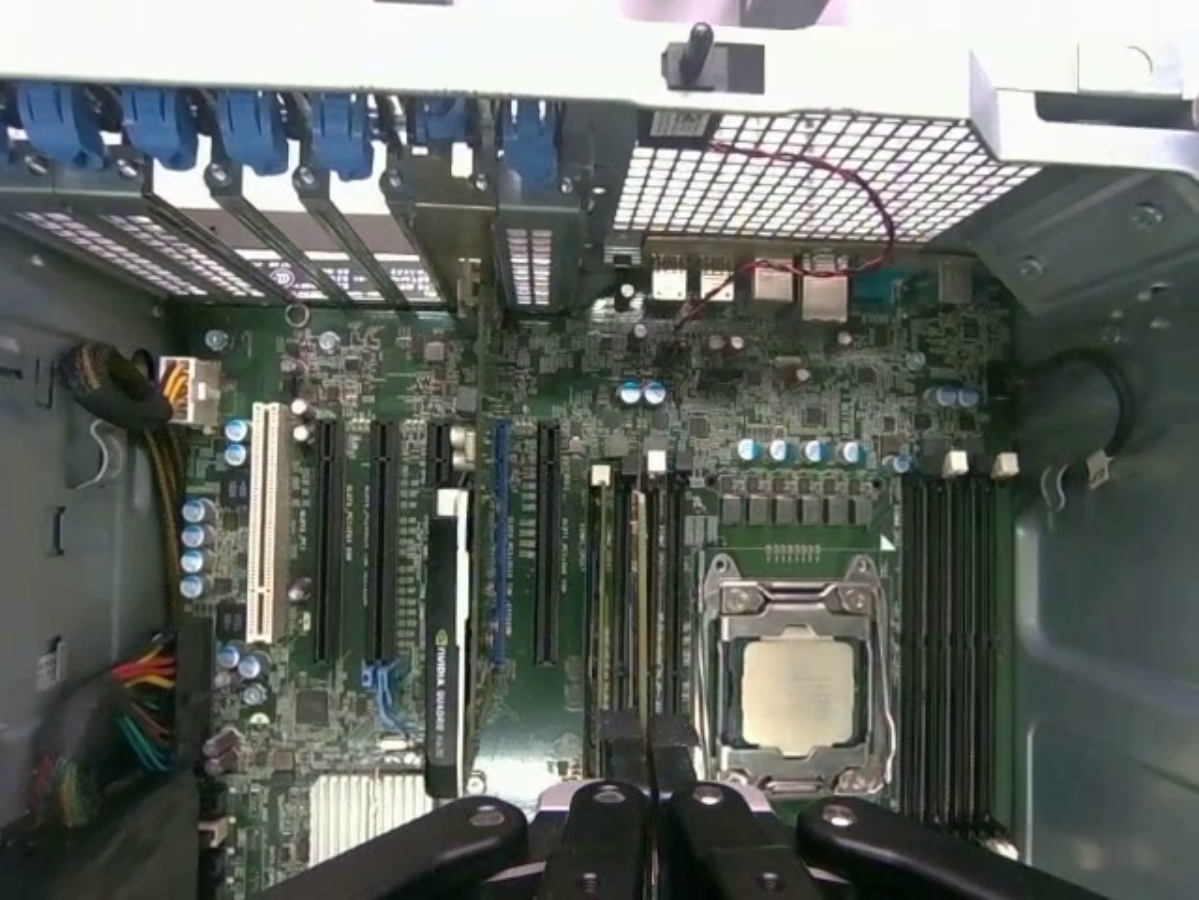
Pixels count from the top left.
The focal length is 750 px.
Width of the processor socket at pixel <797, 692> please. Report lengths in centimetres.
7.3
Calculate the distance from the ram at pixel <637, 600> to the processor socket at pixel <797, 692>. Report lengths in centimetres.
7.0
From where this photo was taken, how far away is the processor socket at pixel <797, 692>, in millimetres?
281
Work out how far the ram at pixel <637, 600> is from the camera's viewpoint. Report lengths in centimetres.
28.3
